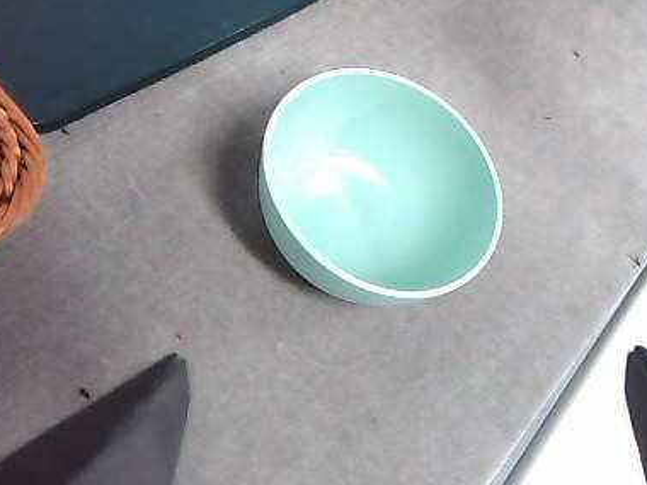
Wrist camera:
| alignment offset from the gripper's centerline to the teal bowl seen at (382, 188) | 0.016 m left and 0.076 m down |
